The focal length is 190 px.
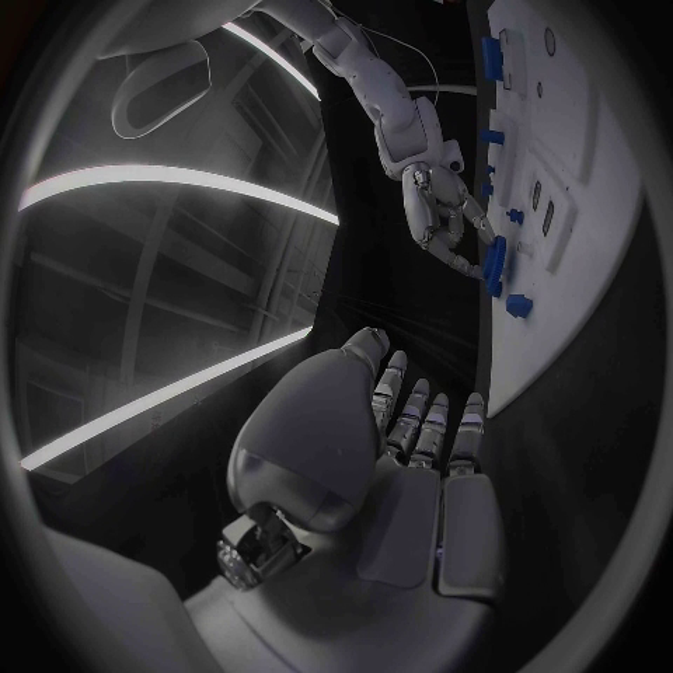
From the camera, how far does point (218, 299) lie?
195.7 cm

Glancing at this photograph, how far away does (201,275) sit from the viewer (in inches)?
67.82

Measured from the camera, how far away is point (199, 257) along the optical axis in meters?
1.66

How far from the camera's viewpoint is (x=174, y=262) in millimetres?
1448

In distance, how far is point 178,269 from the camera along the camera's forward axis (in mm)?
1503
